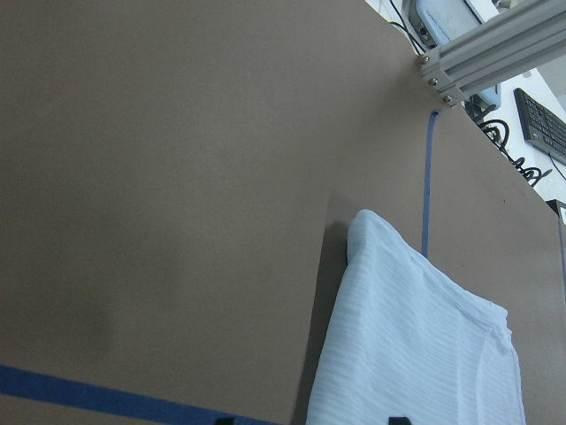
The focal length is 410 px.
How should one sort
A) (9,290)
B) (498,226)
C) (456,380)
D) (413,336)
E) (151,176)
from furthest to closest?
1. (498,226)
2. (456,380)
3. (413,336)
4. (151,176)
5. (9,290)

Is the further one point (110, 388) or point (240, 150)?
point (240, 150)

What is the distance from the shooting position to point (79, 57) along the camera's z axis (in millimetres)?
211

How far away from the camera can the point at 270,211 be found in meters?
0.273

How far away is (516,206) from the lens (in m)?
0.580

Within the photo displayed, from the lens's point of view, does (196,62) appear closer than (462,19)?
Yes

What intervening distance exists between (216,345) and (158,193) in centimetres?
8.9

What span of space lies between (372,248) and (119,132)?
18.3 centimetres

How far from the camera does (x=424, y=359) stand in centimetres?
33.3

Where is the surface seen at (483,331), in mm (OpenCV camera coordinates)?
(194, 113, 398)

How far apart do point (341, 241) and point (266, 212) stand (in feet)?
0.244

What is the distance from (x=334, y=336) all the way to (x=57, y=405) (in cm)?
15.9

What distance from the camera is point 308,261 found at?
28.6 cm

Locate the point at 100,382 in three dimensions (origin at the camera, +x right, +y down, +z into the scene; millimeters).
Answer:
(-82, 75, 183)

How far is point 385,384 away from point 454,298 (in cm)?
12.3

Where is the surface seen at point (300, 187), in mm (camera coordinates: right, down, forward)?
(12, -20, 297)

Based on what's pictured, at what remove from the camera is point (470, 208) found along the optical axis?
1.570 feet

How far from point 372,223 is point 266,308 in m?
0.104

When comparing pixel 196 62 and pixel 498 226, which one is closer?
pixel 196 62

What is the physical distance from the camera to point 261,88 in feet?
0.966

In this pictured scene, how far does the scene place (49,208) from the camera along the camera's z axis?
0.609ft

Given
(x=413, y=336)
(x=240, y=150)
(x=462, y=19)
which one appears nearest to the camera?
(x=240, y=150)

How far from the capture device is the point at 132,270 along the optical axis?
20.4 cm
